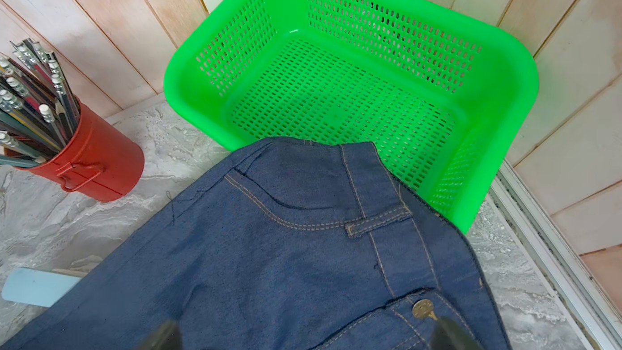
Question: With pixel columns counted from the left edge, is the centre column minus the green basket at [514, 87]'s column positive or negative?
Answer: negative

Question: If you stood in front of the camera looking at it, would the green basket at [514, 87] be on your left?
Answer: yes

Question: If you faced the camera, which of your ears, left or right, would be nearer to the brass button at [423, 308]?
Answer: left

